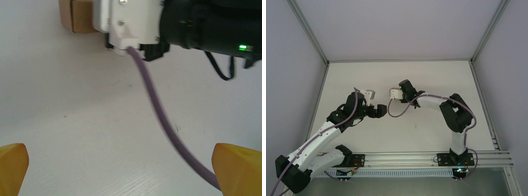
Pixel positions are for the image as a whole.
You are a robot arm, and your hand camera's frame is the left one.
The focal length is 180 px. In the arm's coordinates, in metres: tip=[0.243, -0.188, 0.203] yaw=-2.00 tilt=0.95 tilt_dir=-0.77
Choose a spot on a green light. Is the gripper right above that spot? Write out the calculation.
Green light: pixel (242, 47)
Where the gripper would land: (64, 159)
Offset right in the picture ≈ 0.108 m
Offset up in the picture ≈ 0.088 m
Picture right, in the arm's axes = (cos(yaw), sin(yaw)) = (cos(-2.00), sin(-2.00)) = (-0.416, -0.909)
Picture up, in the arm's axes = (-sin(yaw), cos(yaw)) = (0.909, -0.416)
Move = offset right · picture right + offset up · picture up = 0.108 · (-0.416, -0.909) + 0.088 · (0.909, -0.416) = (0.035, -0.135) m
Target = tip + move = (0.243, -0.188) + (0.035, -0.135) = (0.278, -0.323) m
Distance to move = √(0.035² + (-0.135)²) = 0.139 m
Lined up (within 0.02 m)? 0.139 ≥ 0.02, so no
